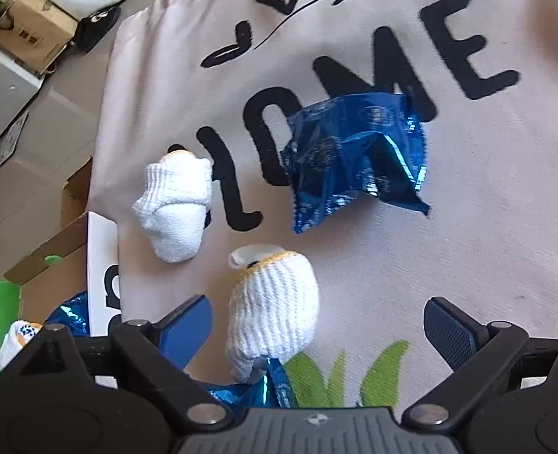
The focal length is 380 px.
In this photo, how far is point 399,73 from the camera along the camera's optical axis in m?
0.24

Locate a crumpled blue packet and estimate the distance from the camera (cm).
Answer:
(355, 155), 17.8 cm

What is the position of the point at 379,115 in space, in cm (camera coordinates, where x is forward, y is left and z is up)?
(18.4, -5.1, 5.7)

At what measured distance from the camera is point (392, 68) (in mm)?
241

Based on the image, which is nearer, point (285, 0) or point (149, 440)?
point (149, 440)

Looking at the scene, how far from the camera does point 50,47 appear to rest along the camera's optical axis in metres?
1.37

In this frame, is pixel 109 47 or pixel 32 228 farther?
pixel 109 47

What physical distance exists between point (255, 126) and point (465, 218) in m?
0.17

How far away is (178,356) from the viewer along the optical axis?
107 mm

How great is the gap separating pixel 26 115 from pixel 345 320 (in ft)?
6.52

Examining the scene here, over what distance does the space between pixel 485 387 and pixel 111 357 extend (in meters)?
0.09

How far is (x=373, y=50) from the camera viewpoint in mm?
238

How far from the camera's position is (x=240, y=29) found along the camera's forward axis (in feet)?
0.99

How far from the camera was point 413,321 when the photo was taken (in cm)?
19.3

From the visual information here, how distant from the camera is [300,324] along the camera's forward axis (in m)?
0.19

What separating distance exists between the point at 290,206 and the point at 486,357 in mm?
195

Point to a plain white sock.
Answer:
(176, 201)

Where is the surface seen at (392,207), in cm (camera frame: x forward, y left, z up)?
(22.0, -6.8, 1.2)
